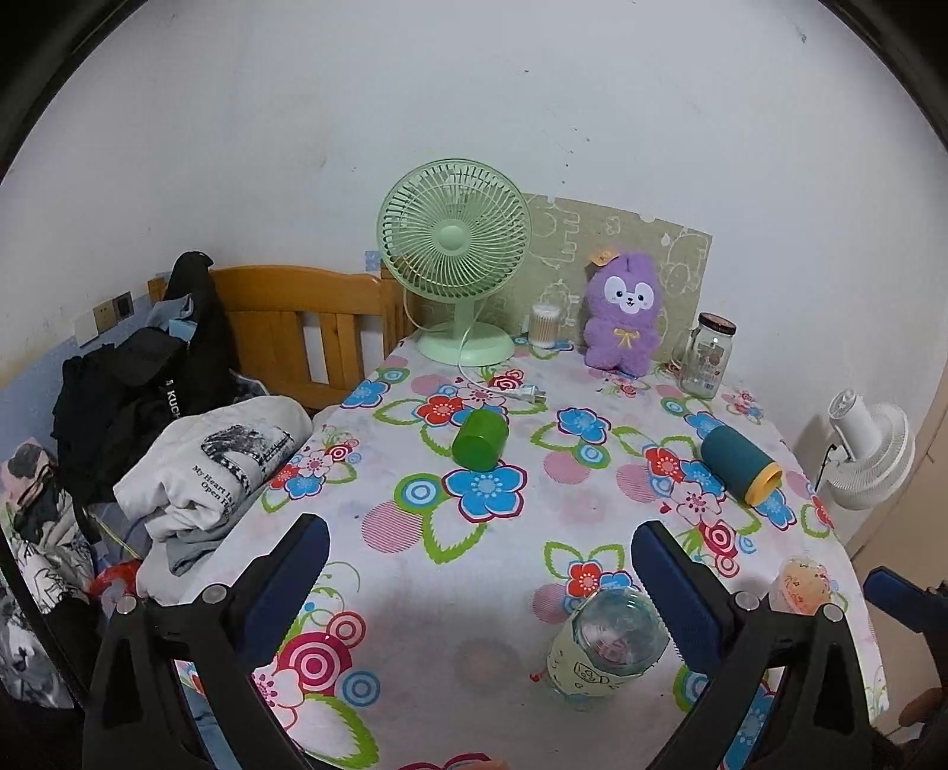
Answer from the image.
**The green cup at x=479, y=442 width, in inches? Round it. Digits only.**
2

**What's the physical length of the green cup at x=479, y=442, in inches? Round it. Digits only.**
3

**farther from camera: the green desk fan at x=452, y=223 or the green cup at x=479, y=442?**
green desk fan

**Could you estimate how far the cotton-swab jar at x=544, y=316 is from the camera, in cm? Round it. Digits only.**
66

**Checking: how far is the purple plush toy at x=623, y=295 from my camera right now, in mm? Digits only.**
573

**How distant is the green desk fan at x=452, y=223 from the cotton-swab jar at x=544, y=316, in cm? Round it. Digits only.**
28

